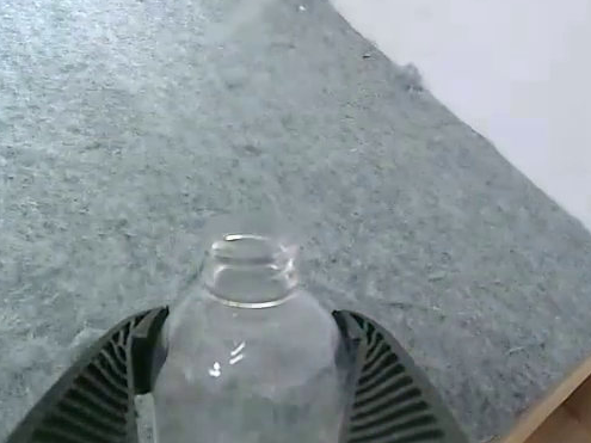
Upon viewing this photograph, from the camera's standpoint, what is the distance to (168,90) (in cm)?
36.3

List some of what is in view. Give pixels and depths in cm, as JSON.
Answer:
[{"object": "uncapped bottle", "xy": [244, 405], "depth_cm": 11.5}]

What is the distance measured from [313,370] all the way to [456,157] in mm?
333

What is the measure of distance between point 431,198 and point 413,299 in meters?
0.091

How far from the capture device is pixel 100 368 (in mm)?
100

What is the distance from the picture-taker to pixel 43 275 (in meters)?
0.249

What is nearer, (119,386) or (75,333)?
(119,386)

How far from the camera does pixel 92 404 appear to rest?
92 mm

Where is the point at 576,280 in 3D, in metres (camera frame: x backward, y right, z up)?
(-0.364, 0.184, -0.038)

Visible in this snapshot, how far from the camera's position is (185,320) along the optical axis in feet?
0.400

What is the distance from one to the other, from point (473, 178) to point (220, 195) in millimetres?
199

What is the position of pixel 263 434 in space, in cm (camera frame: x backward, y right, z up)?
(-11.5, -0.7, -4.5)

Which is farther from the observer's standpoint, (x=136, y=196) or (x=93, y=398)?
(x=136, y=196)

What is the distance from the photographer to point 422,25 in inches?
18.60

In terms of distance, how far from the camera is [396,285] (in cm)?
31.3

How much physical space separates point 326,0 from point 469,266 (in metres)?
0.321

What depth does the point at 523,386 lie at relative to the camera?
29.2cm

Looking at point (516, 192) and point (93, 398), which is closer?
point (93, 398)
